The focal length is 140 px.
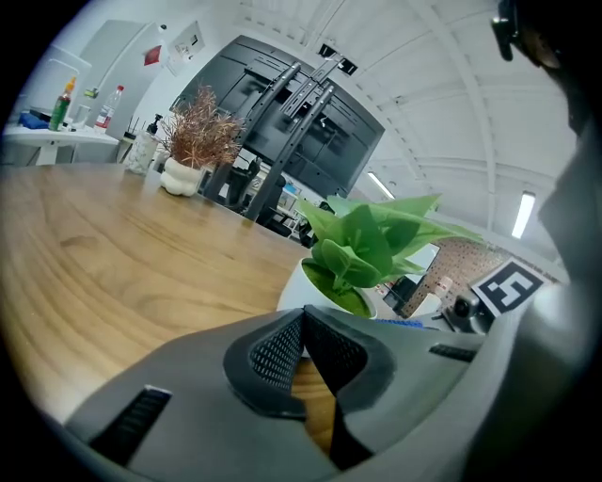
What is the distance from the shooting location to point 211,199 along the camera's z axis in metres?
0.56

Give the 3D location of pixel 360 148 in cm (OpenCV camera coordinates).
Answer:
(37.0, -58.5, 77.4)

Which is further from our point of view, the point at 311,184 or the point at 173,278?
the point at 311,184

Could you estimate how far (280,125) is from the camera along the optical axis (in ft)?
1.96

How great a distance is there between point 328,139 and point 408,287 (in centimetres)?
367.9

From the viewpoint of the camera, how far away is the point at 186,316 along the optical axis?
0.10m

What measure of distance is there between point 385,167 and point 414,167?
31.61 inches

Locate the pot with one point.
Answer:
[303,291]

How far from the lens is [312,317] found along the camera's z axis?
0.304ft

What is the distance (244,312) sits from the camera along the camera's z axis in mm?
146

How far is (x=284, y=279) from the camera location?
0.865 ft

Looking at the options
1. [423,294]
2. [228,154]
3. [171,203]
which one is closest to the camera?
[171,203]

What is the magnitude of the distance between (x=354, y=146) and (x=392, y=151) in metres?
2.80

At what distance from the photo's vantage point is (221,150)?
1.022ft

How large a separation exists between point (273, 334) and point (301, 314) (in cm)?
3.4

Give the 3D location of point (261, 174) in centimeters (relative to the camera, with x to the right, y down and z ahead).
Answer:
(-76.3, -123.6, 248.0)

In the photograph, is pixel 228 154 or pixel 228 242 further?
pixel 228 154

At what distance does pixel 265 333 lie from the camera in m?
0.07
